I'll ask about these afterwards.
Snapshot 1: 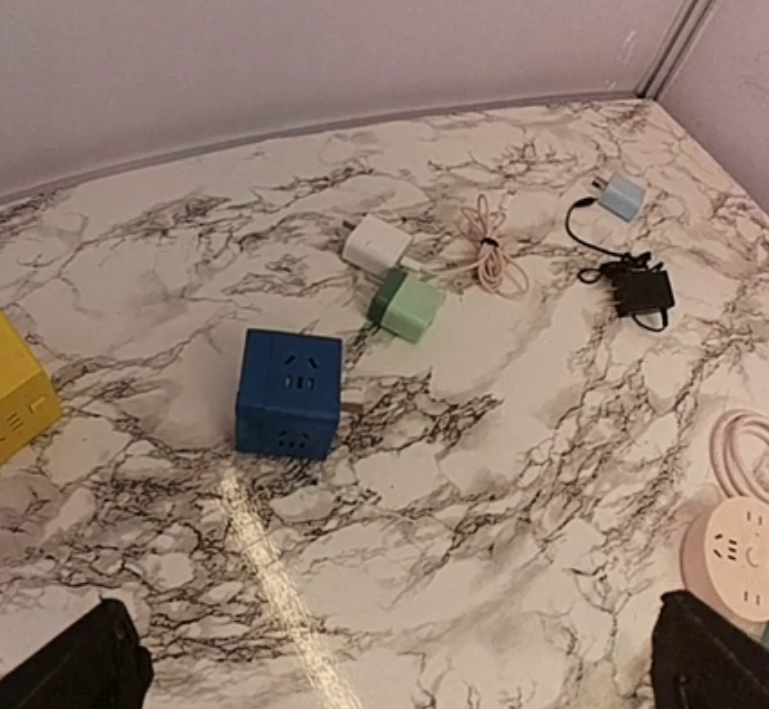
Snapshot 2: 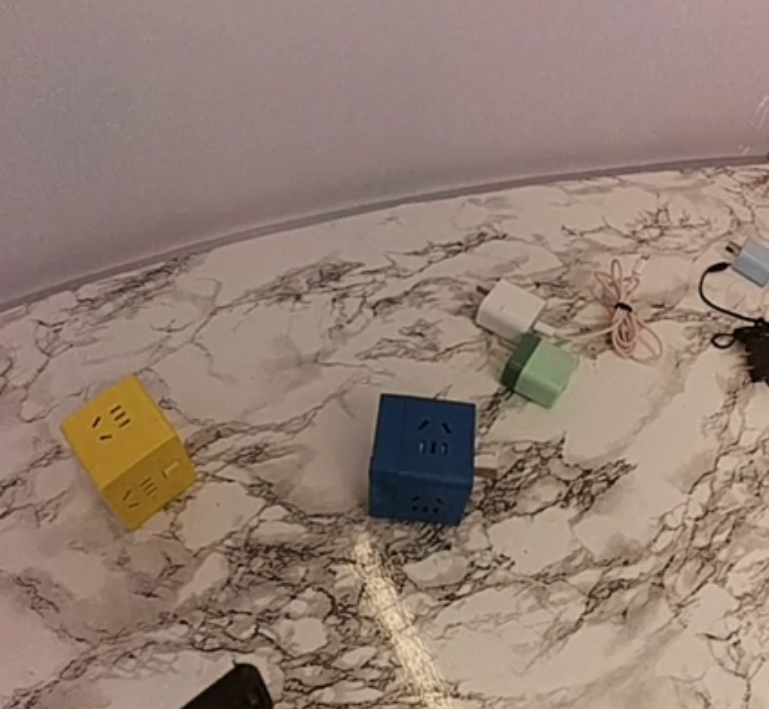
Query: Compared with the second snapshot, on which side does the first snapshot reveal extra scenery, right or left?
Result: right
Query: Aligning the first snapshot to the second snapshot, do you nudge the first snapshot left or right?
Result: right
